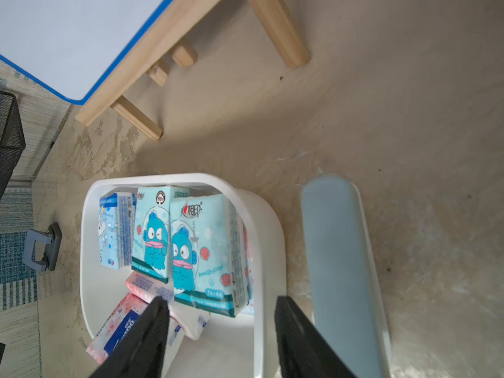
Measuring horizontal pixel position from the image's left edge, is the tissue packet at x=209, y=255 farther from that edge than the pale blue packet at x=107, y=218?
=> Yes
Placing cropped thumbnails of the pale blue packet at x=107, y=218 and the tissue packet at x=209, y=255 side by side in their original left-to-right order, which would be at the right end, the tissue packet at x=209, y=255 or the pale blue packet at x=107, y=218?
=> The tissue packet
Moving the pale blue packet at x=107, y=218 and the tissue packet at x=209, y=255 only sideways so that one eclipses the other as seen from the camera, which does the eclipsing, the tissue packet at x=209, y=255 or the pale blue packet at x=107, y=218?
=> The tissue packet
